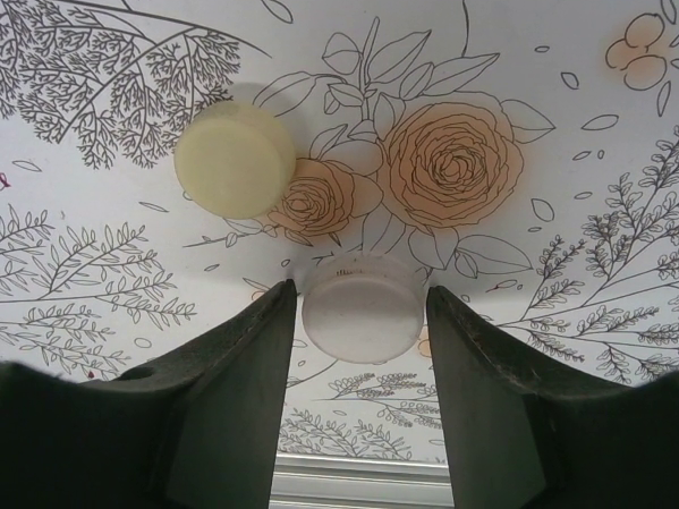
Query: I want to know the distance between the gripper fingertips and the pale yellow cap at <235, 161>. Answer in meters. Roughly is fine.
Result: 0.06m
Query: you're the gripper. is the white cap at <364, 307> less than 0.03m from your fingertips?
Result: Yes
